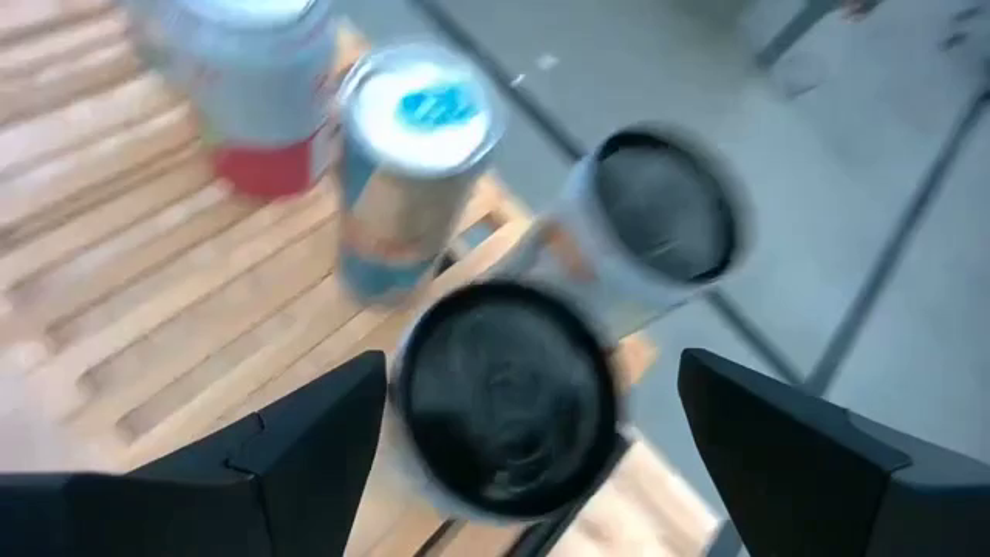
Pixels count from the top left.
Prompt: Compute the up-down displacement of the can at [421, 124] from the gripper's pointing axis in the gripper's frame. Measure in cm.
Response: up: 4.6 cm

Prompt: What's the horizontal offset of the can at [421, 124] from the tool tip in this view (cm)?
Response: left: 3.3 cm

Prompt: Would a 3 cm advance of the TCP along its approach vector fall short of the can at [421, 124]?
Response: yes

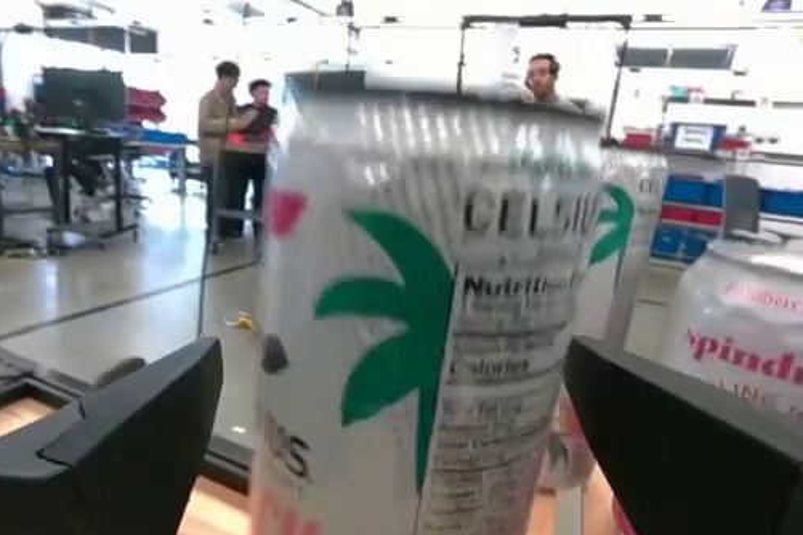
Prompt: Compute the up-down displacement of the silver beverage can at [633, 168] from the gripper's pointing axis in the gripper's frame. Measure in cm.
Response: up: 1.9 cm

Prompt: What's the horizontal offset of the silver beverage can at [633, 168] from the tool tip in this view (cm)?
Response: right: 10.1 cm

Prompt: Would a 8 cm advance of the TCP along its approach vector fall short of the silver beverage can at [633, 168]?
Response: yes

